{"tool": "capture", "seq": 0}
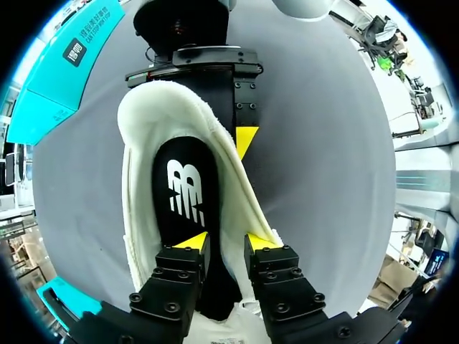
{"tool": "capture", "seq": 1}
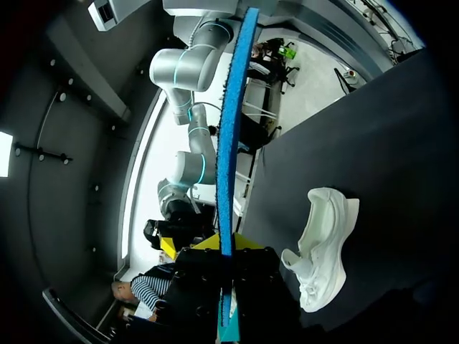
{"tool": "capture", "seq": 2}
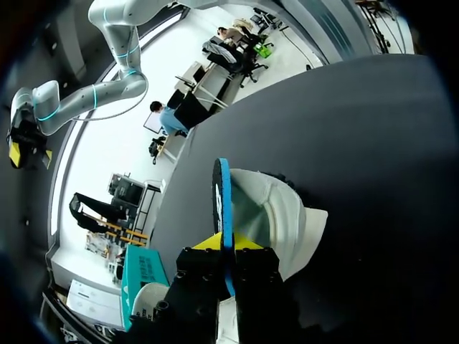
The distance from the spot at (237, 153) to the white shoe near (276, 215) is 25.9 cm.
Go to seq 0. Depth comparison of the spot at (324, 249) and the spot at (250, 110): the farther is the spot at (324, 249).
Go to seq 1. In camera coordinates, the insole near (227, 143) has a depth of 5.5 cm.
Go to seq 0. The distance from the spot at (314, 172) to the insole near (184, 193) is 15.6 cm.
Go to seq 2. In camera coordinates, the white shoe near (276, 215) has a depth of 10.3 cm.
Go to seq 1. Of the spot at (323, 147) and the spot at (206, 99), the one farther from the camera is the spot at (206, 99).
